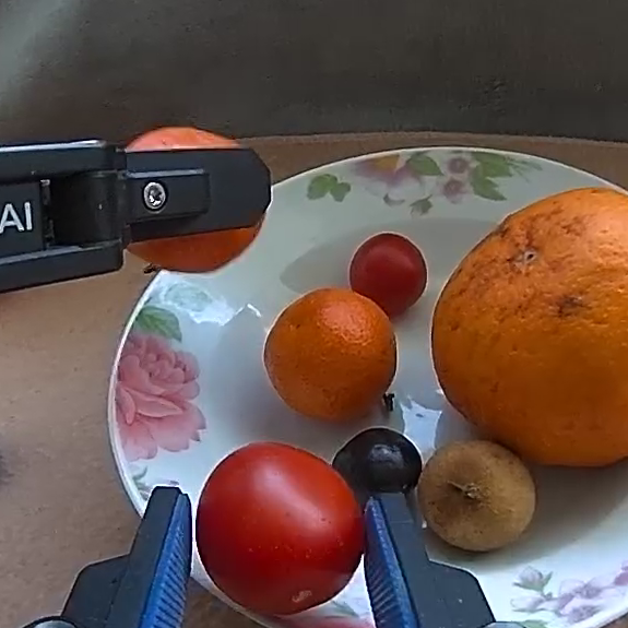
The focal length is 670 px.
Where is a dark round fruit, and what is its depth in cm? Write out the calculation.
Position in the image: (376, 462)
Opposite edges: (357, 434), (403, 494)
Apparent span = √((403 - 357)² + (494 - 434)²) = 76 px
Physical span ≈ 1.9 cm
Distance from the camera = focal length × physical span / apparent span = 670 × 1.9 / 76 = 16.8 cm
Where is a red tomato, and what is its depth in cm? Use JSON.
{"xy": [281, 542], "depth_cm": 10.8}
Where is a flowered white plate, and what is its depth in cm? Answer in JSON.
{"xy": [594, 580], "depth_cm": 12.3}
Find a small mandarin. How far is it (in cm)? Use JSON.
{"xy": [331, 353], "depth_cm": 17.4}
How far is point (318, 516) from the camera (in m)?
0.11
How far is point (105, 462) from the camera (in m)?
0.21
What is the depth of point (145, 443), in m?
0.17
